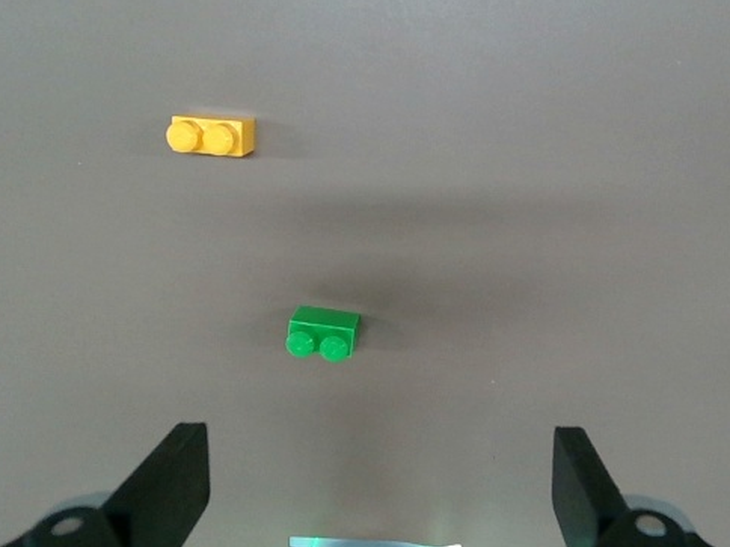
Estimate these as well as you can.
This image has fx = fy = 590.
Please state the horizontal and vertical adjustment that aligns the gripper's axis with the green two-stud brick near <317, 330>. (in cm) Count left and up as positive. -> [8.7, -7.6]
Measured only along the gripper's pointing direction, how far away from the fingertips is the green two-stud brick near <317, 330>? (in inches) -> 14.7
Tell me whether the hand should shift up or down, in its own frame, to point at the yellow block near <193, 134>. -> up
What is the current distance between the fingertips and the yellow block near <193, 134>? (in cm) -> 40.5
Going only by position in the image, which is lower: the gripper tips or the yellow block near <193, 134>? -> the gripper tips
